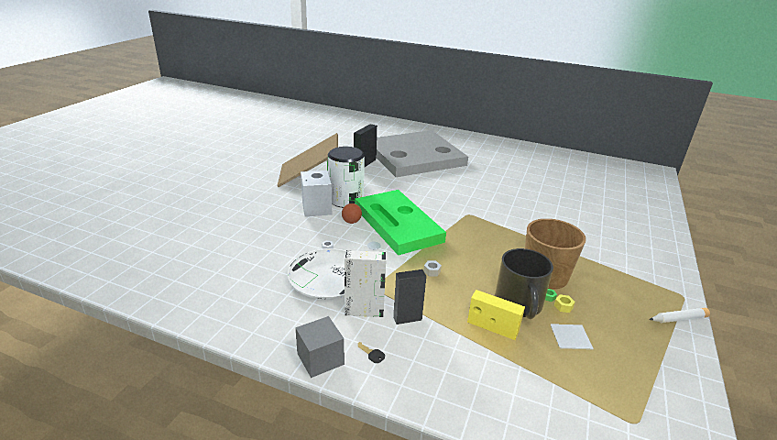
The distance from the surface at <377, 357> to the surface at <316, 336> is 9.3 cm.
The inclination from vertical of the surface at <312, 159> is 59 deg.
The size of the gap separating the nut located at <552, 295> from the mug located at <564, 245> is 1.1 cm.
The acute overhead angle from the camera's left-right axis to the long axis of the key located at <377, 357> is 41 deg.
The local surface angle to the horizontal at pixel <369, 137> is 90 deg.
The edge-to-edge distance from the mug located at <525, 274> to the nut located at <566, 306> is 1.7 cm.
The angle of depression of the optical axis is 31 deg.
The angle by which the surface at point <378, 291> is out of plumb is 0 deg.
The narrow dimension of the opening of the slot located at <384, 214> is 2.3 cm.
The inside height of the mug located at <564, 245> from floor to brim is 8.4 cm.
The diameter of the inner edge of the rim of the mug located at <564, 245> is 8.5 cm.
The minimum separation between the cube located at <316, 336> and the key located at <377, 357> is 3.1 cm.
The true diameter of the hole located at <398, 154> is 4.2 cm.
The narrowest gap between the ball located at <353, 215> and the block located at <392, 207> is 0.8 cm.
